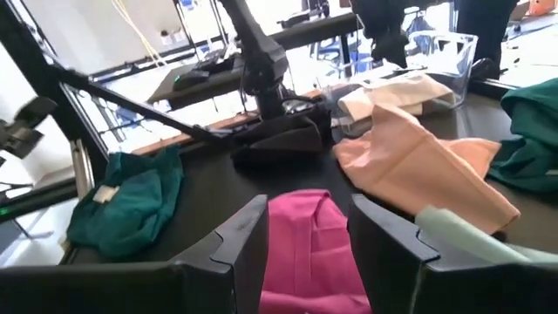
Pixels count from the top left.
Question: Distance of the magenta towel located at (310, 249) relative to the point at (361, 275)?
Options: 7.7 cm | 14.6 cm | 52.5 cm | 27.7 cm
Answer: 14.6 cm

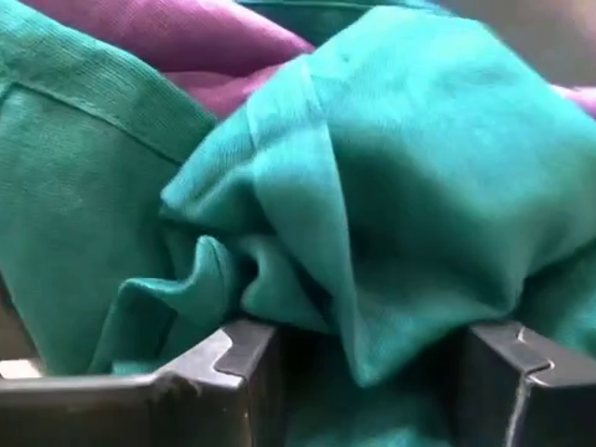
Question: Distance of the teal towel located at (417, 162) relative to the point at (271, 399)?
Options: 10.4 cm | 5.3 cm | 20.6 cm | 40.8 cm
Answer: 5.3 cm

